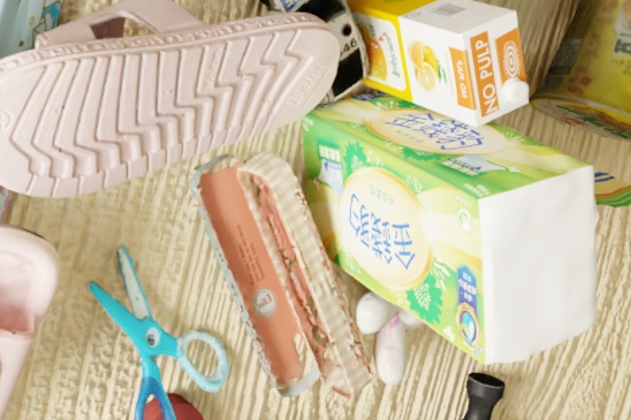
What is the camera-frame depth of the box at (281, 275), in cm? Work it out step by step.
Edges: (234, 156), (337, 393)
Physical span across the view ~ 16.4 cm
Apparent span = sqrt((337 - 234)**2 + (393 - 156)**2) = 258 px
Focal length ~ 1230 px
Depth = focal length * physical span / apparent span = 1230 * 16.4 / 258 = 78.2 cm
